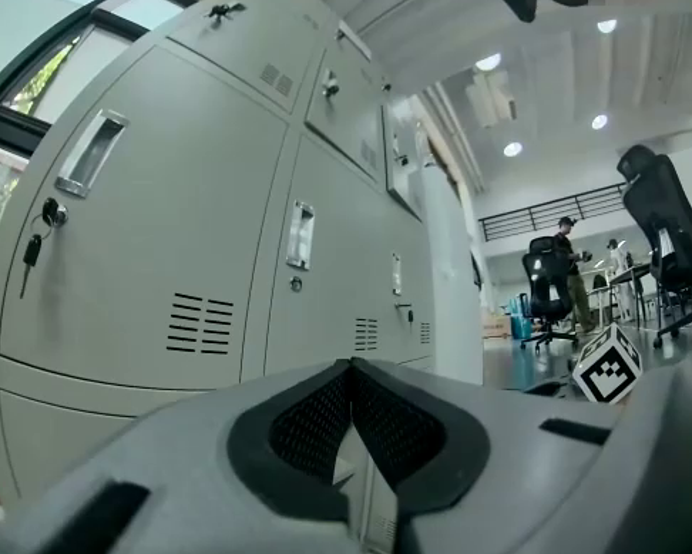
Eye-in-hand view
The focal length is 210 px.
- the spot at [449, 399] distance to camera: 7.1 centimetres
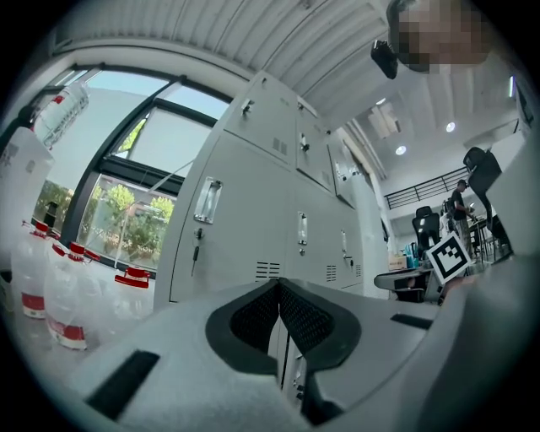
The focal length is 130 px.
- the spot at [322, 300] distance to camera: 6.8 centimetres
